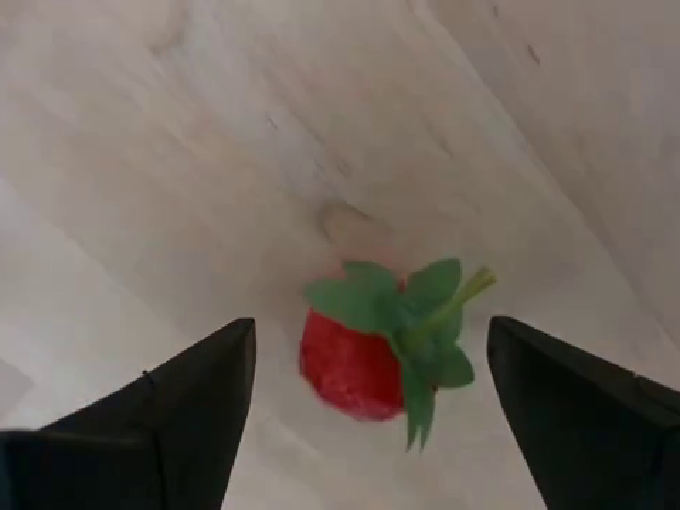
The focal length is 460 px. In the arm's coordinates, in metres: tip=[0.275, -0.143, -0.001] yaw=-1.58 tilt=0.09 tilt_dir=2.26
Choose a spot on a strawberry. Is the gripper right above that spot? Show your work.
Strawberry: pixel (370, 352)
Spot straight below the gripper: (371, 334)
Gap right in the image ≈ 0.000 m
Gap up in the image ≈ 0.008 m (measured in the arm's xy plane; from this camera angle, the point appears below the landing spot)
Image right, in the arm's axes = (cos(yaw), sin(yaw)) = (cos(-1.58), sin(-1.58)) = (-0.009, -1.000)
Image up, in the arm's axes = (-sin(yaw), cos(yaw)) = (1.000, -0.009)
Move = gap right × image right + gap up × image up = 0.000 × (-0.009, -1.000) + 0.008 × (1.000, -0.009) = (0.008, 0.000) m
Goal = tip + move = (0.275, -0.143) + (0.008, 0.000) = (0.283, -0.143) m
Distance to move = √(0.008² + 0.000²) = 0.008 m
Lined up (within 0.02 m)? 0.008 < 0.02, so yes
